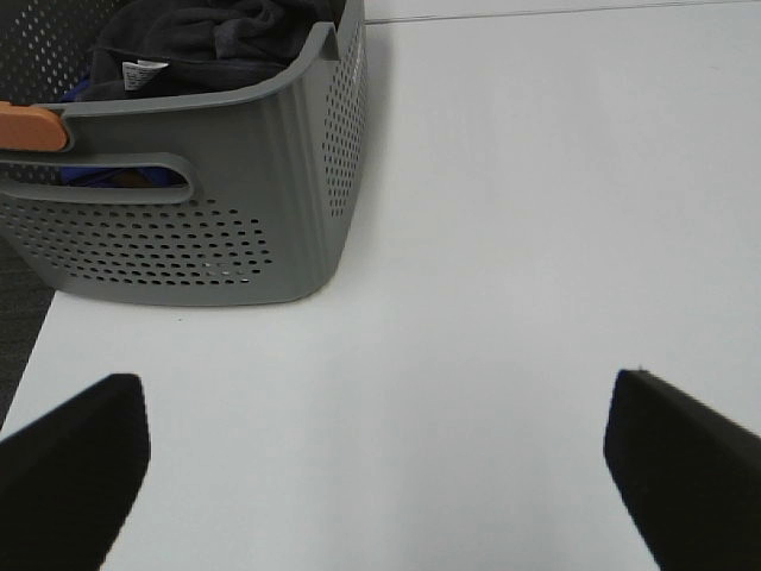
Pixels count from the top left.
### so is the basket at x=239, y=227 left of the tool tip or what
yes

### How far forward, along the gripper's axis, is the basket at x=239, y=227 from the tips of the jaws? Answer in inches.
9.8

